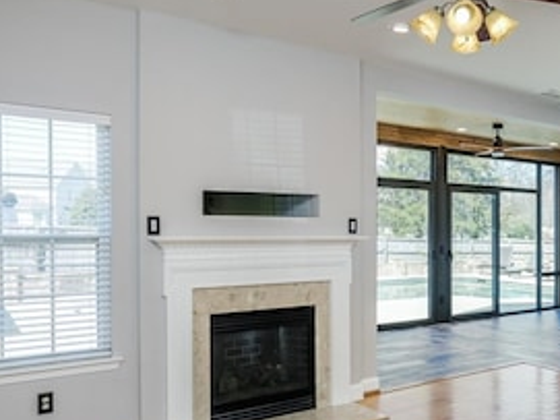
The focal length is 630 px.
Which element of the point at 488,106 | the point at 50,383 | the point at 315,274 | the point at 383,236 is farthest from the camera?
the point at 383,236

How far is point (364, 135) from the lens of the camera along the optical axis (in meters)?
5.27

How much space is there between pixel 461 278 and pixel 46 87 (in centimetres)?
660

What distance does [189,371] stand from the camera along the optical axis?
4.42 metres

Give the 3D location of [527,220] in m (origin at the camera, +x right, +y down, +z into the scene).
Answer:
(4.08, 0.14, 9.97)

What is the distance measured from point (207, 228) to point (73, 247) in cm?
83

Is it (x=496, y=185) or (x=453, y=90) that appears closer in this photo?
(x=453, y=90)

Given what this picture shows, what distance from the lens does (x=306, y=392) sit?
192 inches

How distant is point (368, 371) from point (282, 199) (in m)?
1.63

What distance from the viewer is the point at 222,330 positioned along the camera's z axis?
4621 mm

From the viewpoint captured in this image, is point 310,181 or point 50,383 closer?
point 50,383

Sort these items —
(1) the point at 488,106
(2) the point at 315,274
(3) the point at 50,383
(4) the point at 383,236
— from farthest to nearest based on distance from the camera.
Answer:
(4) the point at 383,236
(1) the point at 488,106
(2) the point at 315,274
(3) the point at 50,383

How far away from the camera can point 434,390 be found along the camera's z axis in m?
5.25

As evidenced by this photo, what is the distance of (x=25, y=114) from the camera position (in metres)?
4.17

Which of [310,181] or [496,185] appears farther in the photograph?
[496,185]

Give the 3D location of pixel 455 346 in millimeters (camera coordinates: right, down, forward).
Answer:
(2063, 1606, 7153)

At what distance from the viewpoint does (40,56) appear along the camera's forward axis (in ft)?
13.8

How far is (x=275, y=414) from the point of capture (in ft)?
15.4

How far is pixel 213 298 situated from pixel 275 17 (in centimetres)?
190

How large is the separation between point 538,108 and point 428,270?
3.22 meters

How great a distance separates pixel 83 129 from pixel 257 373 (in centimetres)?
199

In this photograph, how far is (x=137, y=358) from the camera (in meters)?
4.34

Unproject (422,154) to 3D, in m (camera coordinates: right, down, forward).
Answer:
(2.02, -0.78, 8.88)
